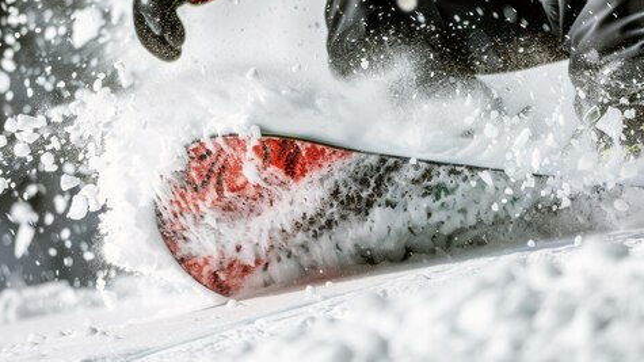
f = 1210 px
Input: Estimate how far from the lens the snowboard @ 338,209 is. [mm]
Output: 2137
